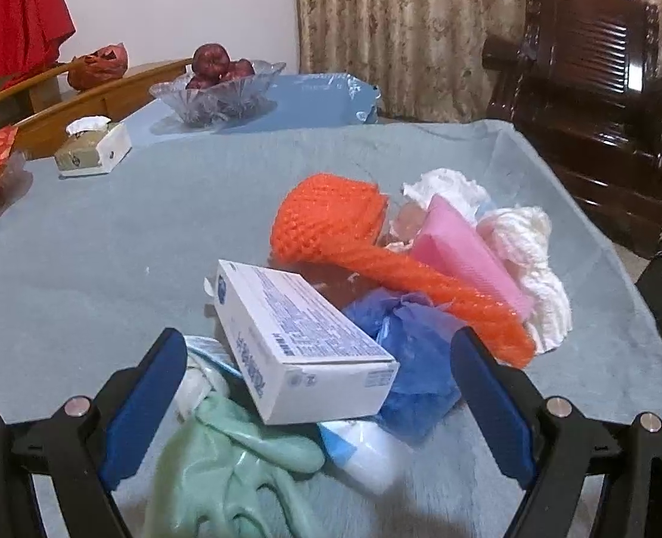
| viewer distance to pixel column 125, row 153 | 519 millimeters |
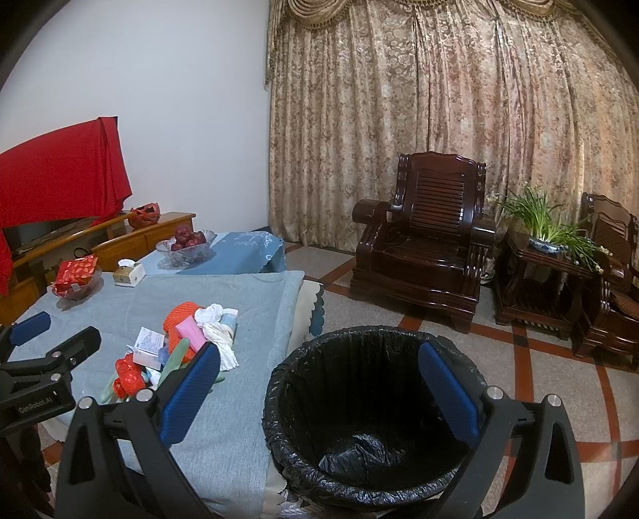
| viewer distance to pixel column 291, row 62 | 1981 millimeters |
